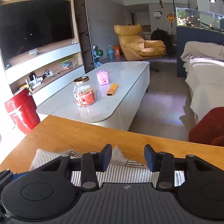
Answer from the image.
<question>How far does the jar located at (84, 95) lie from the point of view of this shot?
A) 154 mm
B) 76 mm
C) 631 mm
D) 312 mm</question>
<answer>C</answer>
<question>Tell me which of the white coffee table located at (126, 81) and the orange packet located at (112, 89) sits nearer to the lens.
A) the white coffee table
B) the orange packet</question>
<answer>B</answer>
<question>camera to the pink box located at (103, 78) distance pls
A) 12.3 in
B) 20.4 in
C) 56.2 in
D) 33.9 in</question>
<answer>D</answer>
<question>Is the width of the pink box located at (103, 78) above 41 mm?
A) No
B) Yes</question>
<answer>B</answer>
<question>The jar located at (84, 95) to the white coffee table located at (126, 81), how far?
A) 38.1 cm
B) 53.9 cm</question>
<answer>A</answer>
